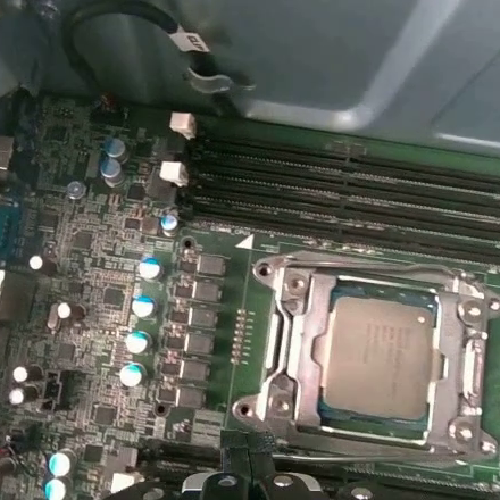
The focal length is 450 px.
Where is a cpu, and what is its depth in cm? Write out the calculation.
Pixel: (380, 355)
Opposite edges: (369, 416), (386, 300)
Apparent size = sqrt((386 - 369)**2 + (416 - 300)**2) = 117 px
Physical size ~ 4.5 cm
Distance from the camera = focal length * physical size / apparent size = 450 * 4.5 / 117 = 17.3 cm
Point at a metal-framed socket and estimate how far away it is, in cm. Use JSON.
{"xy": [296, 340], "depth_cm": 17.5}
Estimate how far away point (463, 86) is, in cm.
15.3
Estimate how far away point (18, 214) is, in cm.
18.7
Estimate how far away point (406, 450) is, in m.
0.17
